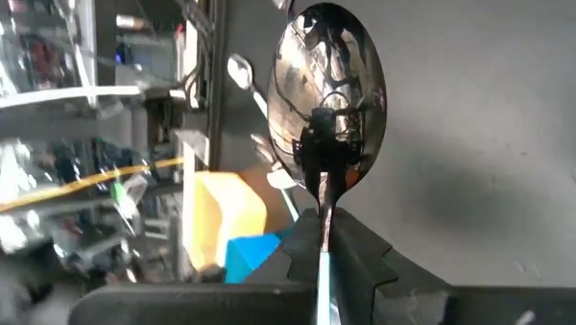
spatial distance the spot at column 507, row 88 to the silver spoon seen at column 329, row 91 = 16.1 centimetres.
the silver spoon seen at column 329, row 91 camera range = 9.6 centimetres.
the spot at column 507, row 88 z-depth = 19.3 centimetres.
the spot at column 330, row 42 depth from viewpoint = 9.4 centimetres.
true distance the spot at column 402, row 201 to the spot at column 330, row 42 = 20.3 centimetres.
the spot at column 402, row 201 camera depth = 26.4 centimetres.
